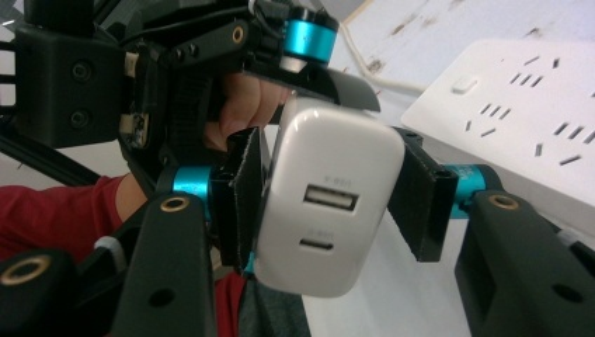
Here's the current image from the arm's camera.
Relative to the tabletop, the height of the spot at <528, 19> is 0.00 m.
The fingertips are 0.11 m off the tabletop.
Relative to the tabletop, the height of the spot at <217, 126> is 0.13 m.
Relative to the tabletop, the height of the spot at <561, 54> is 0.03 m.
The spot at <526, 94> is 0.03 m above the tabletop.
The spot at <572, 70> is 0.03 m above the tabletop.
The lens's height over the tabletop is 0.18 m.
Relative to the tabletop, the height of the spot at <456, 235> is 0.00 m.
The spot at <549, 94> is 0.03 m above the tabletop.
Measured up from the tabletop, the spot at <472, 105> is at 0.03 m.
